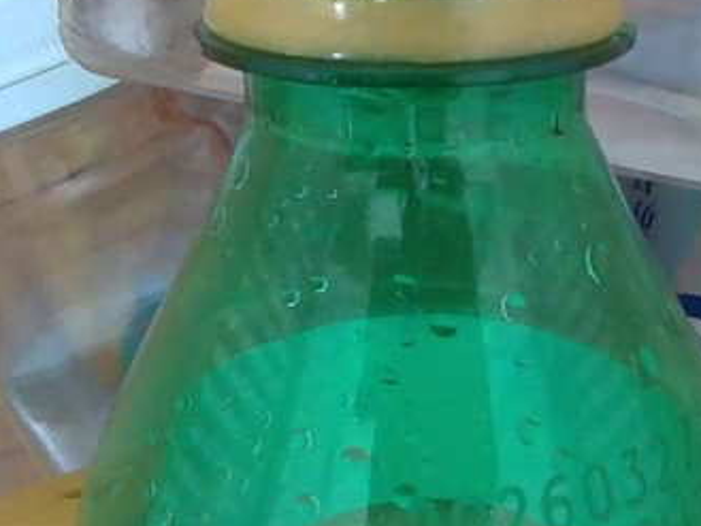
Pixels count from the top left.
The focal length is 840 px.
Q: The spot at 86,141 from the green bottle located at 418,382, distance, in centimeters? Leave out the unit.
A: 8.7
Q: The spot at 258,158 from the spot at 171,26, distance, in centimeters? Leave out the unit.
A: 5.5
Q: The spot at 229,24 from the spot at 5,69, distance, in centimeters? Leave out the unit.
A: 6.3
